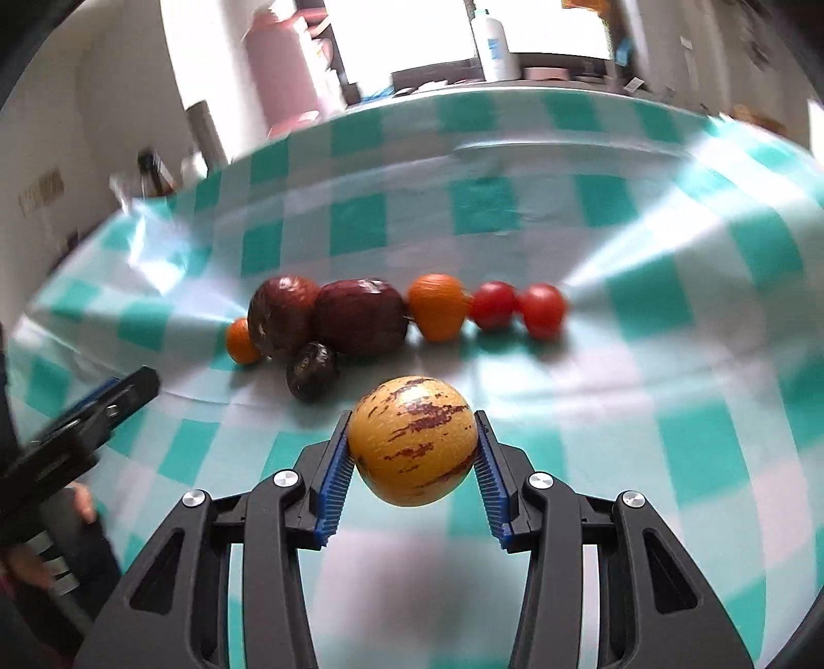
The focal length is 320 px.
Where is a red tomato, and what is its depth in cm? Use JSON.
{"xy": [496, 300], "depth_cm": 20.1}
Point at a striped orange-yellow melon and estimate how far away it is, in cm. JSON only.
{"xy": [413, 433], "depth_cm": 8.9}
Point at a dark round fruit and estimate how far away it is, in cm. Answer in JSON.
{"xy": [313, 372], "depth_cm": 19.2}
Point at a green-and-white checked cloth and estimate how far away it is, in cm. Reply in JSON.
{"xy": [676, 286], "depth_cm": 15.5}
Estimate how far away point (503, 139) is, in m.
0.244
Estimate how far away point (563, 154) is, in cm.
23.1
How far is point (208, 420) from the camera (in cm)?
20.5
